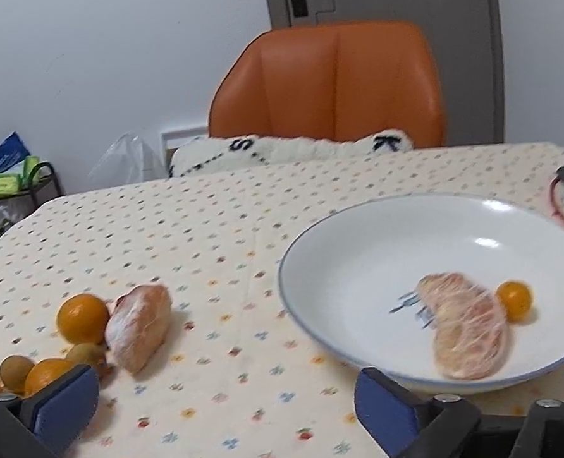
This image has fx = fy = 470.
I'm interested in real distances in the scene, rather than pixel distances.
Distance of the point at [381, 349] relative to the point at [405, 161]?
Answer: ~34.4 centimeters.
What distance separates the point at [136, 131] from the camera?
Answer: ~184.3 centimeters.
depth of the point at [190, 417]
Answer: ~24.2 centimeters.
